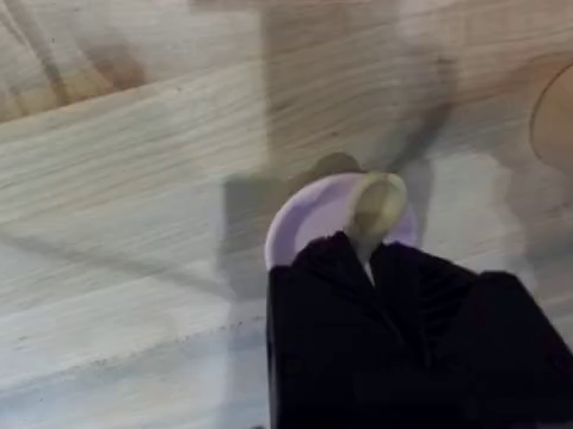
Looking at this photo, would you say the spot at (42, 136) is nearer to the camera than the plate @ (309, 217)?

Yes.

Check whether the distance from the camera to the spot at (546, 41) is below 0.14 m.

No.

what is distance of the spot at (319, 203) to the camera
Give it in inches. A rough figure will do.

8 in.

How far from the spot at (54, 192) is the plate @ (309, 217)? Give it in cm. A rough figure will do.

12 cm.

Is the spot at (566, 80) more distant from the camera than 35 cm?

No.

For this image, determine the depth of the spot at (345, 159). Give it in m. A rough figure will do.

0.21 m.

